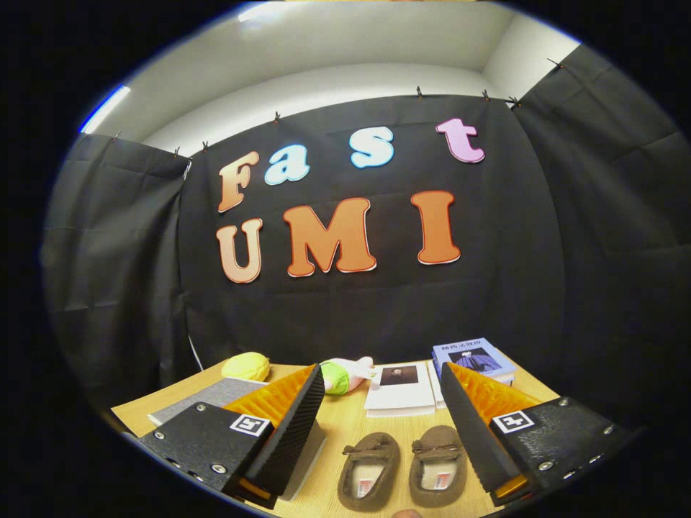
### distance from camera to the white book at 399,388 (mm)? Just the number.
480

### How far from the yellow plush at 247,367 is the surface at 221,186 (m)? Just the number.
1.006

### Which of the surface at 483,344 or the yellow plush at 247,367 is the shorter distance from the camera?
surface at 483,344

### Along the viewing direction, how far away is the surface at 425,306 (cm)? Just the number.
80.3

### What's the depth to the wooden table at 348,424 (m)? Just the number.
0.396

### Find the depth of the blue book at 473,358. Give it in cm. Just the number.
44.0

